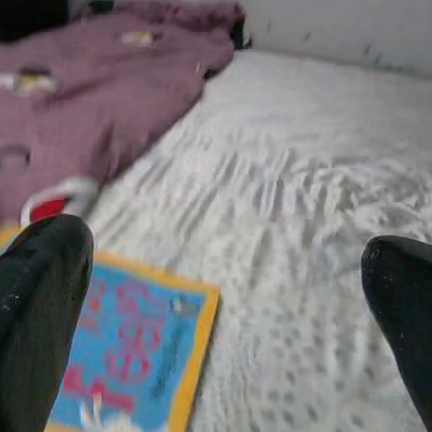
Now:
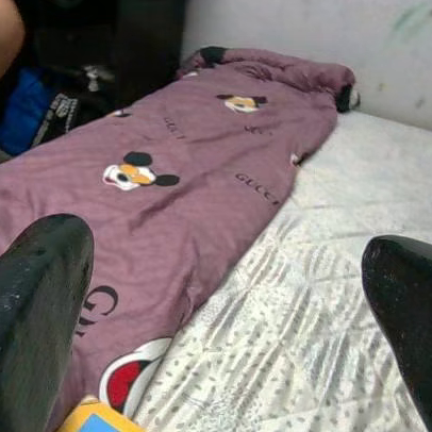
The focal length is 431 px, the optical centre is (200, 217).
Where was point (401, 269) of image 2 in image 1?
on the gripper
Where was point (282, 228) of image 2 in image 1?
[197, 118]
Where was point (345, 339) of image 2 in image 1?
[279, 180]
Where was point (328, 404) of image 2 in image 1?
[274, 221]
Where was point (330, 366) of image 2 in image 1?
[269, 197]
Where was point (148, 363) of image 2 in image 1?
[75, 197]
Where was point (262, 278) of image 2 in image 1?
[186, 148]
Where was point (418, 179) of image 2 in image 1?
[317, 86]
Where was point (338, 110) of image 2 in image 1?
[234, 47]
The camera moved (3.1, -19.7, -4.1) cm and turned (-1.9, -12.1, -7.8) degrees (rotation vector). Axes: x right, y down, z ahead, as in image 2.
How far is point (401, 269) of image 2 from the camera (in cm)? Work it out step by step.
In image 1: it moves with the camera, so can't triangulate
Depth ≈ 8.5 cm
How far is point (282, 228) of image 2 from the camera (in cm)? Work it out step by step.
In image 1: (197, 118)
Lens distortion: small
With the camera's turn undone = (197, 118) rotated by (1.9, 12.1, 7.8) degrees = (304, 107)
Shift in y = 107 - 228 = -121 px
Pixels from centre = 107 - 217 = -110 px
Depth = (focal length · move down - pixels from centre · move ahead) / shift = (431 · (-19.7) - (-110) · (-4.1)) / (-121) = (-8490.7 - 451) / (-121) = -8941.7 / (-121) = 73.9 cm
